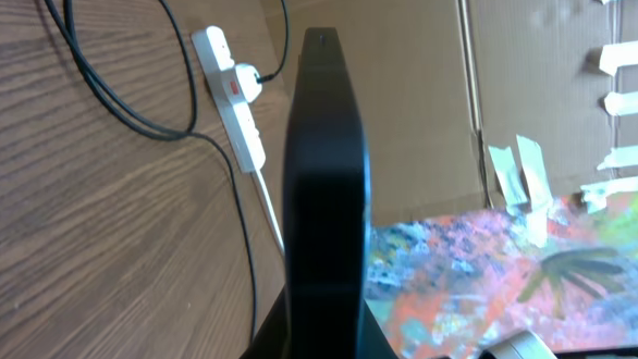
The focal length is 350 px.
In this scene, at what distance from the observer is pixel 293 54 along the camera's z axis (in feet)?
2.767

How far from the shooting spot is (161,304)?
12.40 inches

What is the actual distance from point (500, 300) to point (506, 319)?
2.99 inches

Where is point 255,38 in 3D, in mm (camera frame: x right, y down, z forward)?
(-128, -285, 711)

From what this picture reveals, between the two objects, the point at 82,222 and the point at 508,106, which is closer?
the point at 82,222

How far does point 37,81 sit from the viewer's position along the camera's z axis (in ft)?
0.793

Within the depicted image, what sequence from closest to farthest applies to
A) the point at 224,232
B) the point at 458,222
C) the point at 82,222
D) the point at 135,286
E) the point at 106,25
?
the point at 82,222 < the point at 135,286 < the point at 106,25 < the point at 224,232 < the point at 458,222

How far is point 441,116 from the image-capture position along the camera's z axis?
855mm

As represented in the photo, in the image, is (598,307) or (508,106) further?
(598,307)

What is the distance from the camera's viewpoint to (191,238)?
14.80 inches

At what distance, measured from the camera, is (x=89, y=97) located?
11.09 inches

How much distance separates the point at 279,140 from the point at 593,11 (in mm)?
730

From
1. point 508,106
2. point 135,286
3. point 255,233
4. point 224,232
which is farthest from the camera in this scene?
point 508,106

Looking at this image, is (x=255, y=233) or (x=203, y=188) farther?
(x=255, y=233)

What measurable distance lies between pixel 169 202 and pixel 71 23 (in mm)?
171

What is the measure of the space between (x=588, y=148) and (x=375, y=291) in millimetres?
688

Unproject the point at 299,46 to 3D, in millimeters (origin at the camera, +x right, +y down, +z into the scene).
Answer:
(-45, -316, 834)

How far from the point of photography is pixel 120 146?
0.997 ft

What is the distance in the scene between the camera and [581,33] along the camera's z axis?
75.1cm

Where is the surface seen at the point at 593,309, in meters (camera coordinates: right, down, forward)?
(0.815, 0.386, 1.023)

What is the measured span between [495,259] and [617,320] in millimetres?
432

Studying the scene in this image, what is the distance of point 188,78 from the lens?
0.433m

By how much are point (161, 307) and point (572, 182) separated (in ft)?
3.206
